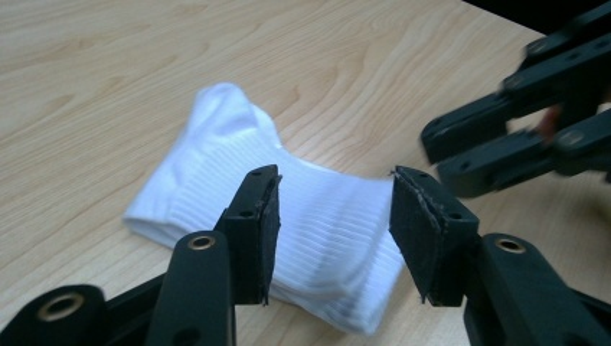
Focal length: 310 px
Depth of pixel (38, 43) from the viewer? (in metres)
It's 0.253m away.
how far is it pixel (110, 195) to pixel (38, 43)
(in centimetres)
Best guess: 17.7cm.
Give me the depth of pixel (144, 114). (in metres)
0.218m or so.
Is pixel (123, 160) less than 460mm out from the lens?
Yes
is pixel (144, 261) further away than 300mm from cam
No
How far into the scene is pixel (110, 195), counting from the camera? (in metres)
It's 0.175m away.
